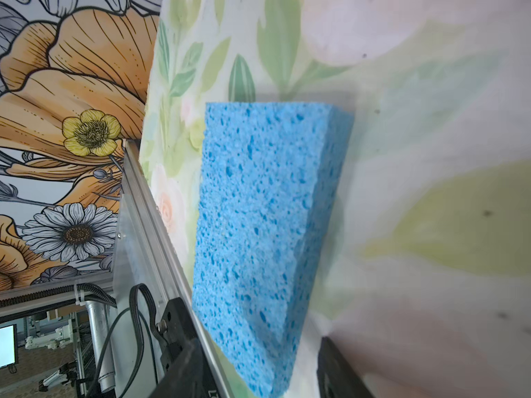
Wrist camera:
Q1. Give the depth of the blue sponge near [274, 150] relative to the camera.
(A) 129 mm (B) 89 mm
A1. (B) 89 mm

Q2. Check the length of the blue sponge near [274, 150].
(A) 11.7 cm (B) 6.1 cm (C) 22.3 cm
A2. (A) 11.7 cm

